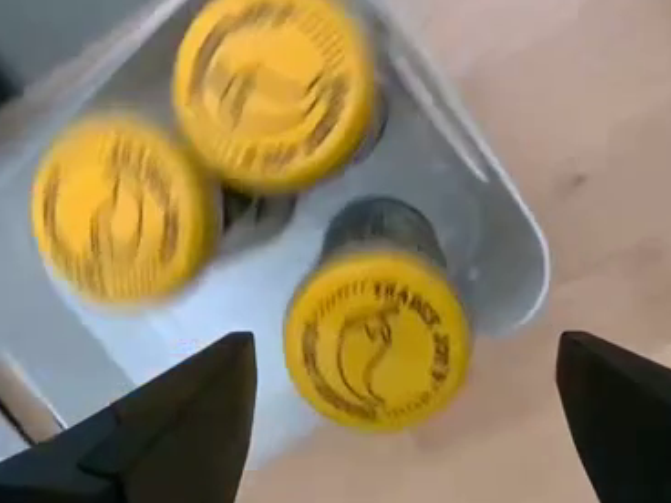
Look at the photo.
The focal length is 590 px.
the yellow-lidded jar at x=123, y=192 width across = 1.9 in
